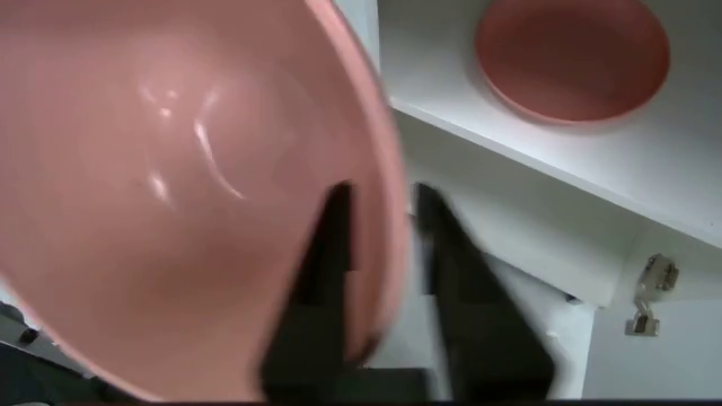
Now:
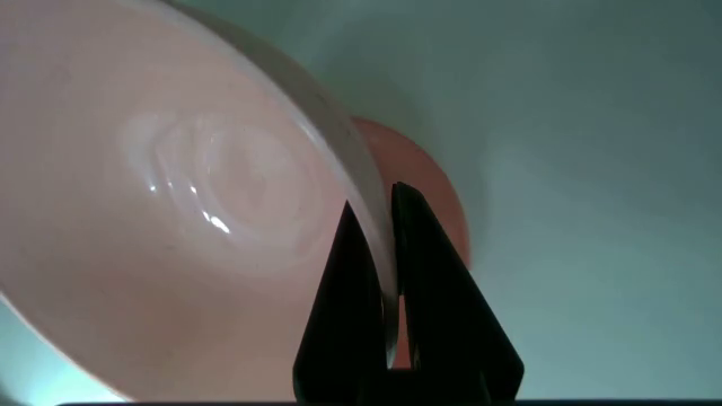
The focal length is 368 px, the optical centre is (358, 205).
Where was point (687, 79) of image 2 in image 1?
out of view
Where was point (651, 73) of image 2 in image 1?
out of view
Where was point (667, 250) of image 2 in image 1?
out of view
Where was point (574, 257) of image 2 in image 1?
[715, 75]
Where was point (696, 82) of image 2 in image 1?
out of view
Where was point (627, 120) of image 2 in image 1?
out of view
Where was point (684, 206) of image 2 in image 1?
out of view
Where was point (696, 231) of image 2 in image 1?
out of view
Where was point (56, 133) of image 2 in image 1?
out of view
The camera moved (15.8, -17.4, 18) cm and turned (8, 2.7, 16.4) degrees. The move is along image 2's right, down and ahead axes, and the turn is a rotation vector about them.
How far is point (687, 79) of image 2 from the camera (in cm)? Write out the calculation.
Same point in image 1: out of view, so can't triangulate
Depth by eye: about 18.3 cm
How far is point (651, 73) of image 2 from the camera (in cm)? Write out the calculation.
Same point in image 1: out of view, so can't triangulate
Depth by eye: about 18.7 cm
